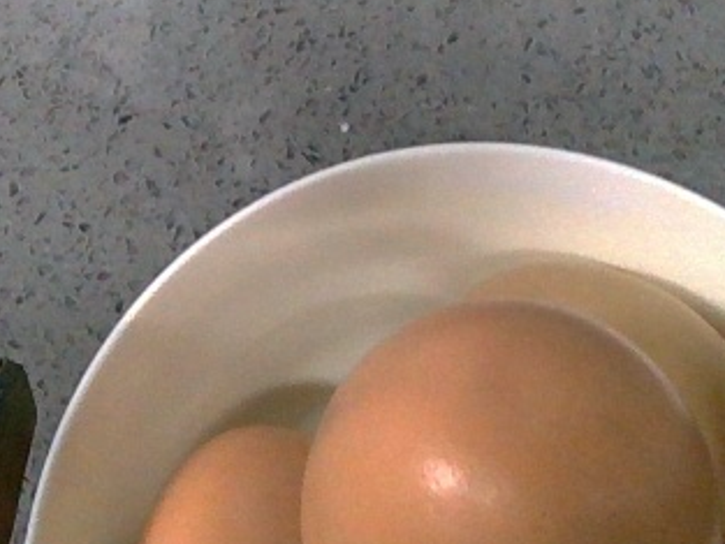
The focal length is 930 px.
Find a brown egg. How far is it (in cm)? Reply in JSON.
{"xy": [513, 540], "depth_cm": 7.8}
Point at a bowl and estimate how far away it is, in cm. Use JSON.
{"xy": [246, 334], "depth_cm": 14.4}
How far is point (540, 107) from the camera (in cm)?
20.1
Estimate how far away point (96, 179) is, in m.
0.201
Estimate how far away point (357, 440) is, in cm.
8.5
